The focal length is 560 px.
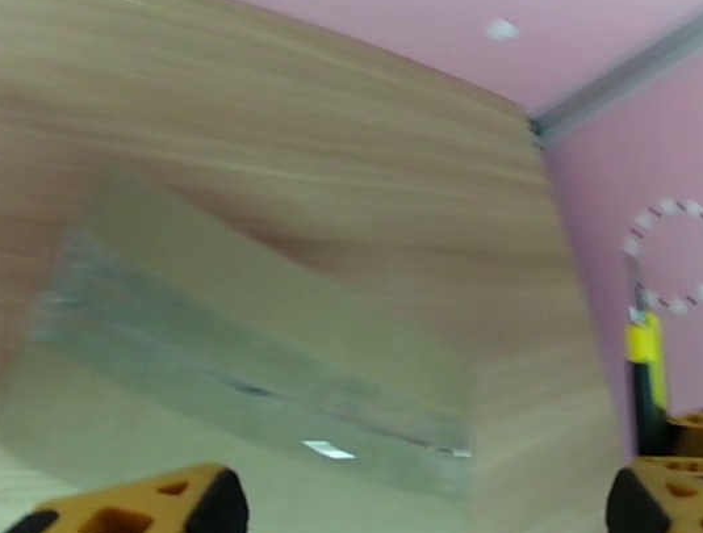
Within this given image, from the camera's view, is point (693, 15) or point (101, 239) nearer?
point (101, 239)

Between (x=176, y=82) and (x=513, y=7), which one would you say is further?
(x=513, y=7)

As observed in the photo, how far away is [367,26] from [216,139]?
27.5 centimetres

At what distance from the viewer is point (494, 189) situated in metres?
0.700

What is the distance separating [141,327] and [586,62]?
77.4 cm

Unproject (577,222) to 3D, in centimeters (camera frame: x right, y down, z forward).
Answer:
(36.6, -6.9, 84.6)

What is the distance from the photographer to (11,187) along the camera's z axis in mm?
335

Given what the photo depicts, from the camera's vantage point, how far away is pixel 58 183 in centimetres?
36.1

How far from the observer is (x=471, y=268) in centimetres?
61.2

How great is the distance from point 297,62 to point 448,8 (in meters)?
0.204

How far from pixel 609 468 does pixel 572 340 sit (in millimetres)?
187

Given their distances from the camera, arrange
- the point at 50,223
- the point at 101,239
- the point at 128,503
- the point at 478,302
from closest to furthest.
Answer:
the point at 128,503 < the point at 101,239 < the point at 50,223 < the point at 478,302

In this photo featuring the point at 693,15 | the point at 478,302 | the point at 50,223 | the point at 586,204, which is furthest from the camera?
the point at 586,204

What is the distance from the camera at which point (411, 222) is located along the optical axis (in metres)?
0.580

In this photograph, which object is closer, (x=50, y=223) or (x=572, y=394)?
(x=50, y=223)

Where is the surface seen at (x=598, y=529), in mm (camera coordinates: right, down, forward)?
(299, 343, 587)

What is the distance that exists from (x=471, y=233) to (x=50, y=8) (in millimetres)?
515

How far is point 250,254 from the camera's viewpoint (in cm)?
25.4

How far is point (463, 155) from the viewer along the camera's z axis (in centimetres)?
68.4

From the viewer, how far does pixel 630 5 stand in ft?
2.052

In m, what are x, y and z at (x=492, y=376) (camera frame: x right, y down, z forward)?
(0.148, 0.119, 0.571)

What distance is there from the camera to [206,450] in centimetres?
20.6
